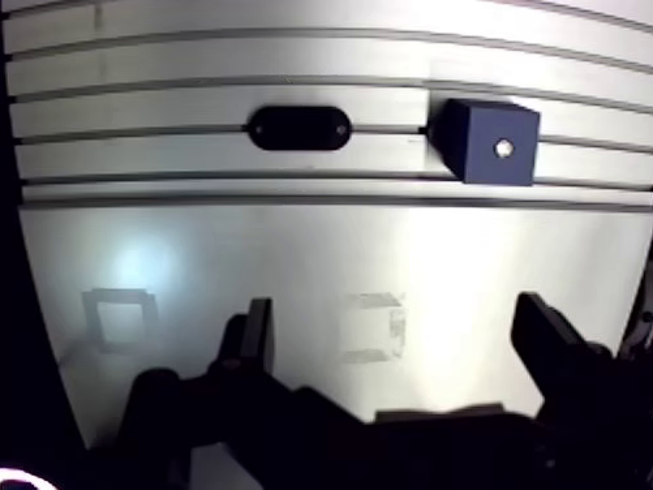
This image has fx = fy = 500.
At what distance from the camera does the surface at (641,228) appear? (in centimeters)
55.3
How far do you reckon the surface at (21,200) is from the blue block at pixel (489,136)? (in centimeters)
52.4
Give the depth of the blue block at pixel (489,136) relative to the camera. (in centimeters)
44.5
